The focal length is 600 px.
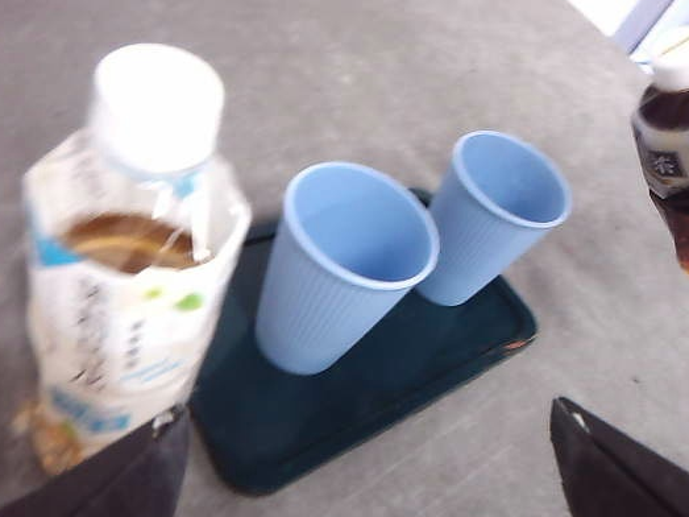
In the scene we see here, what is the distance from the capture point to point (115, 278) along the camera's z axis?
169 millimetres

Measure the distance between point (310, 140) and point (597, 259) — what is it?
28.7 centimetres

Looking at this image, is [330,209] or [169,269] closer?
[169,269]

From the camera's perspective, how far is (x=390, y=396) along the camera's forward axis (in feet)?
1.22

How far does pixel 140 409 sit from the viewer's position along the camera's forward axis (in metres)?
0.23

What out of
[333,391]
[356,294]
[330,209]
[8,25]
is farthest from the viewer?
[8,25]

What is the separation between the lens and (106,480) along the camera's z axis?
9.1 centimetres

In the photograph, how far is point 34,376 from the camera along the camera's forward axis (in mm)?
310

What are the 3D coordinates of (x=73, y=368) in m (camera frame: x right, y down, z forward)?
(-0.092, 0.037, 0.207)

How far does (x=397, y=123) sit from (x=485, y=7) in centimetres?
35.8

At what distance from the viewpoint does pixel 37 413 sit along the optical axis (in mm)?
292

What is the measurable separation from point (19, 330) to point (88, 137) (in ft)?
0.65

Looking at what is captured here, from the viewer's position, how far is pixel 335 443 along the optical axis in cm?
33.7

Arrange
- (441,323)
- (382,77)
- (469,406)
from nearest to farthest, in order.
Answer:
(469,406)
(441,323)
(382,77)

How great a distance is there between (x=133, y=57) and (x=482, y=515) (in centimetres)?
30.8

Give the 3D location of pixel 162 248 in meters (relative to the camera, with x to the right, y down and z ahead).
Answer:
(-0.052, -0.003, 0.173)

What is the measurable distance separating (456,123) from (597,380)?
293 millimetres

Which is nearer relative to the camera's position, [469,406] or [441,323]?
[469,406]

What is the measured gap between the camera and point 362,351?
0.39 meters

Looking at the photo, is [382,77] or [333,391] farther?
[382,77]

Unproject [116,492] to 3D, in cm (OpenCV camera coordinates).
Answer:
(-3.5, 3.6, 9.4)

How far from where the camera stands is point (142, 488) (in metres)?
0.10

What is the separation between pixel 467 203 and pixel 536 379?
0.15 m
